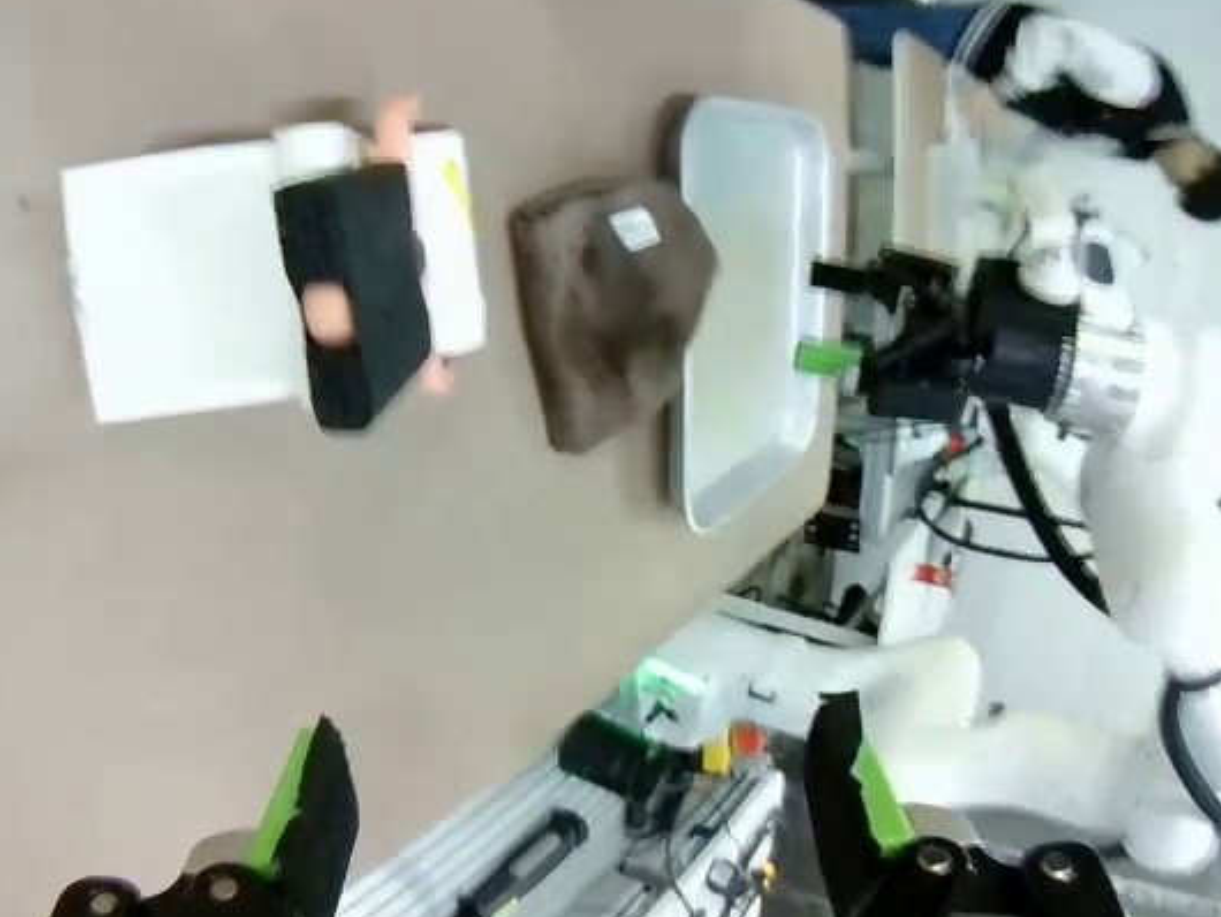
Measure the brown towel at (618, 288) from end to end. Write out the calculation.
Actual span ≈ 16.0 cm
Edges: (601, 181), (640, 415)
Span in the image = sqrt((640 - 601)^2 + (415 - 181)^2) = 237 px
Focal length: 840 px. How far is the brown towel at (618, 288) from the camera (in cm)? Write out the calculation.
Distance from the camera = focal length * actual span / span in the image = 840 * 16.0 / 237 = 56.7 cm
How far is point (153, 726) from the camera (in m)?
0.358
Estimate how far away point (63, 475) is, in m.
0.307
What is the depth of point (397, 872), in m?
0.730
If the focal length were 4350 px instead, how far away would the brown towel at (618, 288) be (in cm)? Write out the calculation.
Distance from the camera = focal length * actual span / span in the image = 4350 * 16.0 / 237 = 293.7 cm
